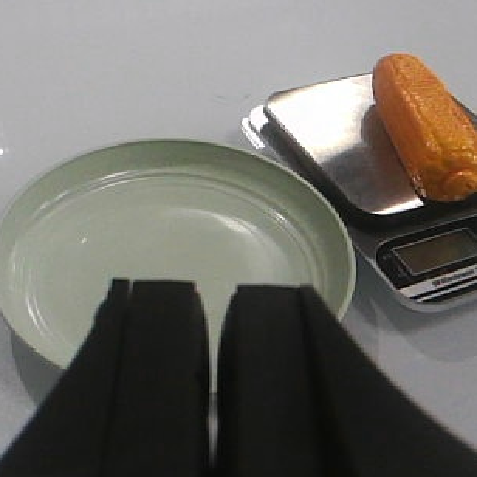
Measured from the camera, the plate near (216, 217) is 46.6 centimeters away.
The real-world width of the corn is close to 4.3 centimeters.
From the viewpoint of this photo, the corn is 42.7 centimeters away.
